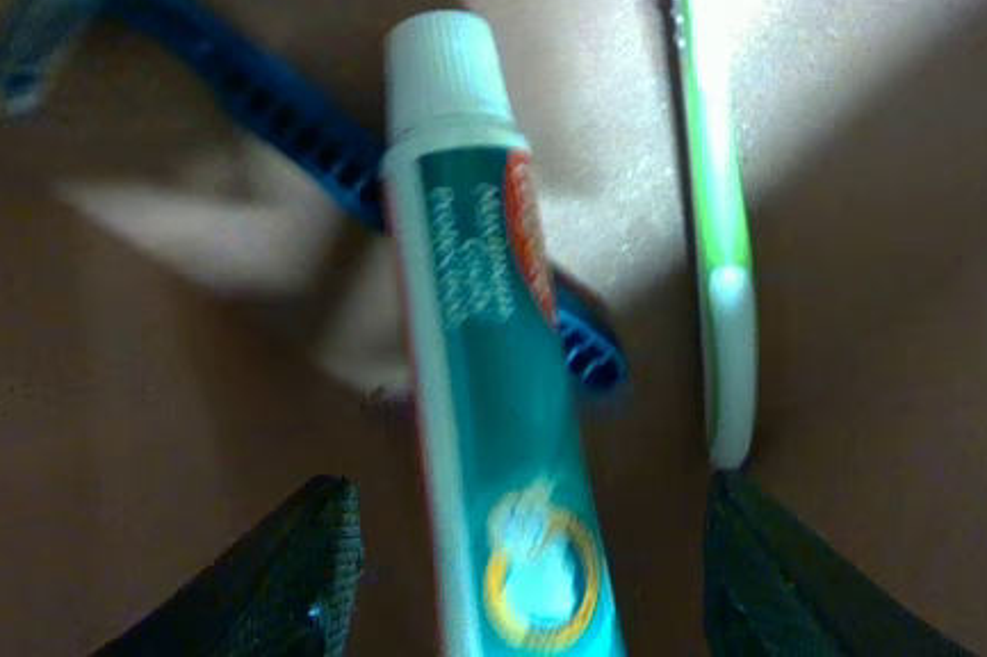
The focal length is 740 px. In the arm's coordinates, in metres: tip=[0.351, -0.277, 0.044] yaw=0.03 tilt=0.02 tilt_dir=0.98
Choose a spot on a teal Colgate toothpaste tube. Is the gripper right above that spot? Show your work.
Teal Colgate toothpaste tube: at (523, 587)
Where the gripper would land: (503, 509)
Offset right in the picture ≈ 0.002 m
Offset up in the picture ≈ -0.001 m
Picture right, in the arm's axes = (cos(yaw), sin(yaw)) = (cos(0.03), sin(0.03)) = (1.000, 0.030)
Picture up, in the arm's axes = (-sin(yaw), cos(yaw)) = (-0.030, 1.000)
Move = offset right * picture right + offset up * picture up = 0.002 * (1.000, 0.030) + (-0.001) * (-0.030, 1.000) = (0.002, -0.001) m
Goal = tip + move = (0.351, -0.277) + (0.002, -0.001) = (0.353, -0.278) m
Distance to move = sqrt(0.002^2 + (-0.001)^2) = 0.002 m
Lined up (within 0.02 m)? 0.002 < 0.02, so yes
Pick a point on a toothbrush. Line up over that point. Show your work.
Toothbrush: at (726, 293)
Where the gripper would land: (503, 509)
Offset right in the picture ≈ 0.038 m
Offset up in the picture ≈ 0.010 m
Picture right, in the arm's axes = (cos(yaw), sin(yaw)) = (cos(0.03), sin(0.03)) = (1.000, 0.030)
Picture up, in the arm's axes = (-sin(yaw), cos(yaw)) = (-0.030, 1.000)
Move = offset right * picture right + offset up * picture up = 0.038 * (1.000, 0.030) + 0.010 * (-0.030, 1.000) = (0.038, 0.011) m
Goal = tip + move = (0.351, -0.277) + (0.038, 0.011) = (0.389, -0.266) m
Distance to move = sqrt(0.038^2 + 0.011^2) = 0.040 m
Lined up before moving (within 0.02 m)? 0.040 >= 0.02, so no
